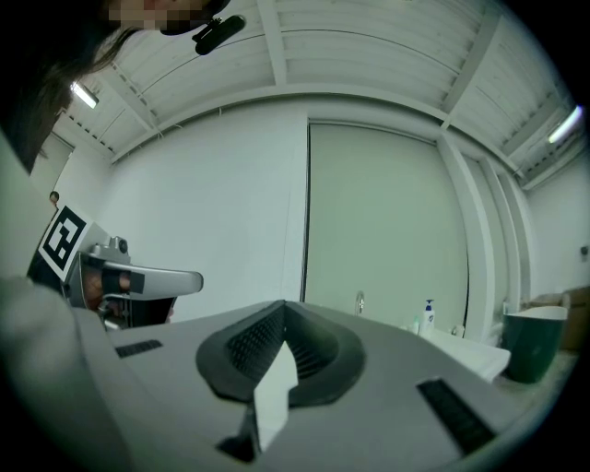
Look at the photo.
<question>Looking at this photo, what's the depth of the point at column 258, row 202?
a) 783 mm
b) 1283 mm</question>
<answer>a</answer>
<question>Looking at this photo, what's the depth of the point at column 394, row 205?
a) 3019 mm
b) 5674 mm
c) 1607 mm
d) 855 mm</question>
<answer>d</answer>
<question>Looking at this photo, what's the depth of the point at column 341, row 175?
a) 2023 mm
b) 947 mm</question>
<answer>b</answer>
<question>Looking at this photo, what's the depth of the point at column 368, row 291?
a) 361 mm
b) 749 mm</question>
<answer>b</answer>
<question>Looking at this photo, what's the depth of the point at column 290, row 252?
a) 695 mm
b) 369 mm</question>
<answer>a</answer>
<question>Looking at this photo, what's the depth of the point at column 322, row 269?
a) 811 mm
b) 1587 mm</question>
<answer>a</answer>
